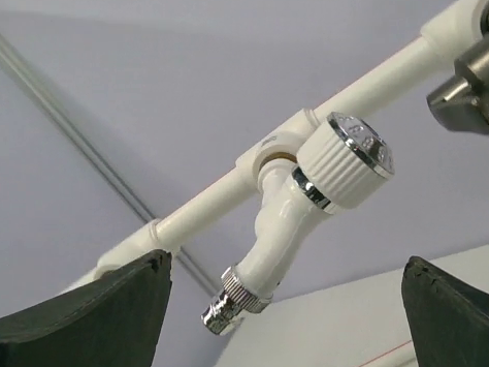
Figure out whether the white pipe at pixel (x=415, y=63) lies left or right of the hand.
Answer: Right
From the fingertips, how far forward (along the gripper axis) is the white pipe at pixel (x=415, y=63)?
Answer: Roughly 14.8cm
